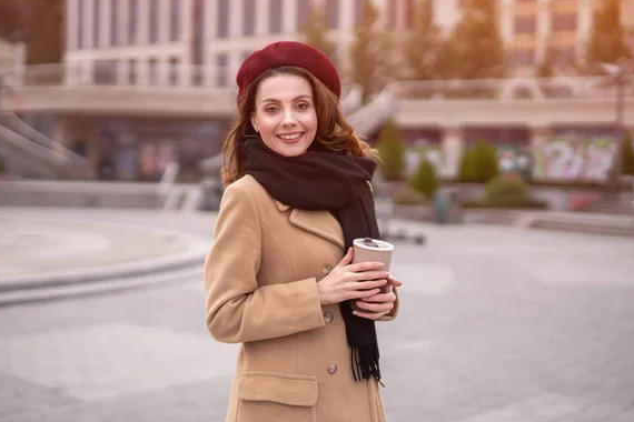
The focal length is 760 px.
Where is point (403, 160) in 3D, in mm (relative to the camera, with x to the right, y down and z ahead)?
(3671, -2155, 32512)

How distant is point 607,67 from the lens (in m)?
27.4

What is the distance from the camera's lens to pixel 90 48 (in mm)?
72322

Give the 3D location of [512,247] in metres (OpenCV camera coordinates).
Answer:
(4.59, 0.85, 17.93)

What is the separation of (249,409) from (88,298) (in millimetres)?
8421

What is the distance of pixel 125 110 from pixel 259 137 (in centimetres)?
4023

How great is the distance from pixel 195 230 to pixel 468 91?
22057mm

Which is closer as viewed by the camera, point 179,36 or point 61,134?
point 61,134

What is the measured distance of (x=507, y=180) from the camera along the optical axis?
27.3 m

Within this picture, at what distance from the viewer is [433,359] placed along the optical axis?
728cm

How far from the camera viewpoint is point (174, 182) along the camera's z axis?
133 ft

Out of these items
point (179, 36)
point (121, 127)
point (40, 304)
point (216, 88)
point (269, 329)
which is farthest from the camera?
point (179, 36)

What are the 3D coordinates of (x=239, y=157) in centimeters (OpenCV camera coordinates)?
(-27, -19, 271)

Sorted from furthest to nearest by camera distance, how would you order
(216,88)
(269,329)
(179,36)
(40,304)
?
(179,36) > (216,88) > (40,304) > (269,329)

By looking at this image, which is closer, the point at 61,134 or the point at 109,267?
the point at 109,267

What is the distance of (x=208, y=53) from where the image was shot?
6527 cm

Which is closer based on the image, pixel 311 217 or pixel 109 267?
pixel 311 217

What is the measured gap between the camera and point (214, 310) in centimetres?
246

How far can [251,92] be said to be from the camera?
101 inches

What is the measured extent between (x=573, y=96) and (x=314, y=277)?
1428 inches

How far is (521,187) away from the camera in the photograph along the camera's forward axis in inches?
1059

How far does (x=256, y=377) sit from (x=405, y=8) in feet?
204

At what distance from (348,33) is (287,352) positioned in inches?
2354
